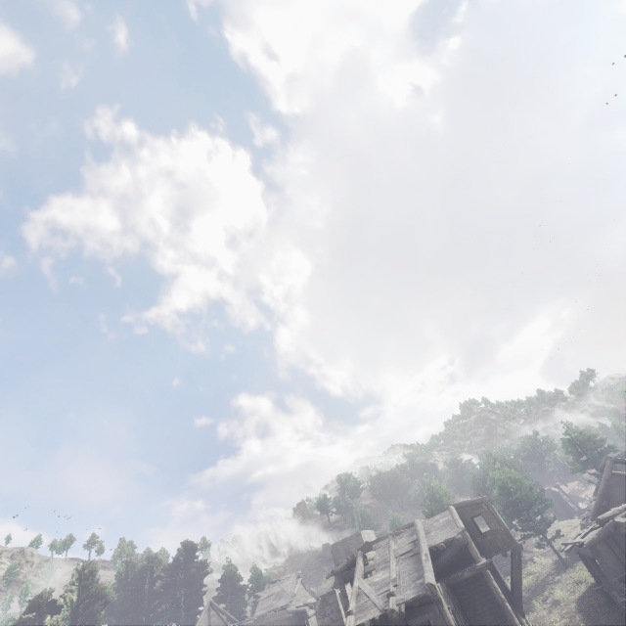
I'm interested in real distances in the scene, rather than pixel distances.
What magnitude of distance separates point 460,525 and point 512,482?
2085cm

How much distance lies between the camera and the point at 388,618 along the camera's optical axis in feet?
50.0

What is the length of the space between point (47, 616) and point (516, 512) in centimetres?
4921

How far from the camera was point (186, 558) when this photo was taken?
182 ft

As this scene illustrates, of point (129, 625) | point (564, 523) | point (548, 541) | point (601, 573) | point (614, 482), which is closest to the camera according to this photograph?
point (601, 573)

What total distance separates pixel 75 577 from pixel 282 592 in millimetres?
23922

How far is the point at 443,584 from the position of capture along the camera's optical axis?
17.1m

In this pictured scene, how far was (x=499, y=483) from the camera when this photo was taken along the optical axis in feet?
113

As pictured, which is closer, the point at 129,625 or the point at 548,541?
the point at 548,541

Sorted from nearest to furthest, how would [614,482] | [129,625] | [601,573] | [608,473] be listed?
[601,573], [608,473], [614,482], [129,625]

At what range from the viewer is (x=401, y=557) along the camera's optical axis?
62.0 ft

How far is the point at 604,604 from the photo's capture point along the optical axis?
849 inches

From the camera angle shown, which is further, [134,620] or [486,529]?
[486,529]

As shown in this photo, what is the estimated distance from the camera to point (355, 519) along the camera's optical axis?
5359 centimetres

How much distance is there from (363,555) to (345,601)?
2.97 meters

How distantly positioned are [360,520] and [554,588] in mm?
33218

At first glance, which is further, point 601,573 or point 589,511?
point 589,511

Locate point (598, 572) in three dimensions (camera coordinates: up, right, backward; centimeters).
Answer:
(-1722, 1890, -2075)

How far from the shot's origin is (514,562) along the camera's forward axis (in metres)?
18.3

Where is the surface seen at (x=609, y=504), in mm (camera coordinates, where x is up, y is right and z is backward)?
(-16639, 25830, -27234)

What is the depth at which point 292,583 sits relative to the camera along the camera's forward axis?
131 ft

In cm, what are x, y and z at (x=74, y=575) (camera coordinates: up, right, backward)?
(-2981, -2704, -3553)

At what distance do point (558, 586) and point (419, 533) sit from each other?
18361mm
